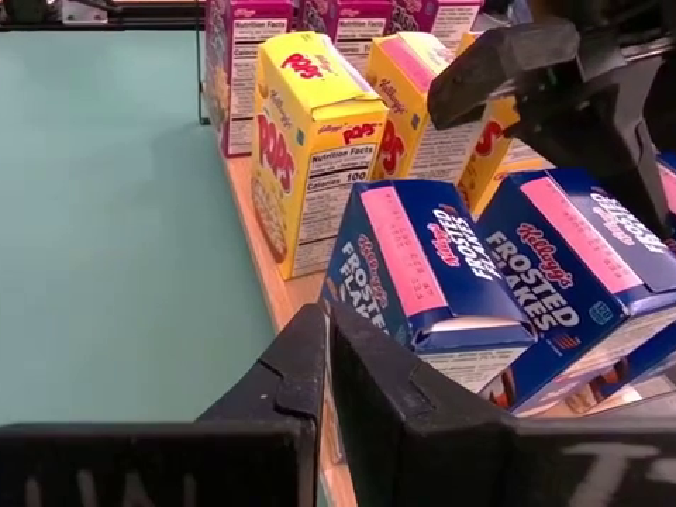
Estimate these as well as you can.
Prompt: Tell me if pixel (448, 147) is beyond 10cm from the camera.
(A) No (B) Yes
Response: B

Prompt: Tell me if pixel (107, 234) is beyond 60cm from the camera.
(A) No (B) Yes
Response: A

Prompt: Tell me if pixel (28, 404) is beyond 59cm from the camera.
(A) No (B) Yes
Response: A

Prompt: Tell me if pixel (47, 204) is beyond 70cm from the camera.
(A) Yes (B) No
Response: B

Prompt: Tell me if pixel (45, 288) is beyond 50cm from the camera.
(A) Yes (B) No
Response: B

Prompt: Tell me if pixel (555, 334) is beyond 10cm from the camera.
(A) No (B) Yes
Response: B

